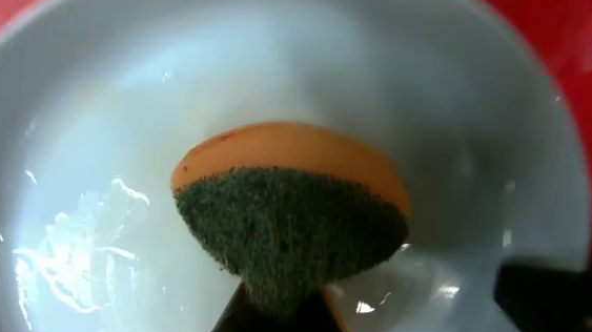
[INFO] more distant: the sponge at (290,216) or the spot at pixel (440,324): The spot at pixel (440,324)
[INFO] farthest of the spot at pixel (264,315) and the spot at pixel (497,275): The spot at pixel (497,275)
[INFO] depth to the spot at pixel (439,11): 9.8 cm
[INFO] the spot at pixel (563,27) depth estimate: 10.4 cm
[INFO] depth to the spot at pixel (345,122): 10.2 cm
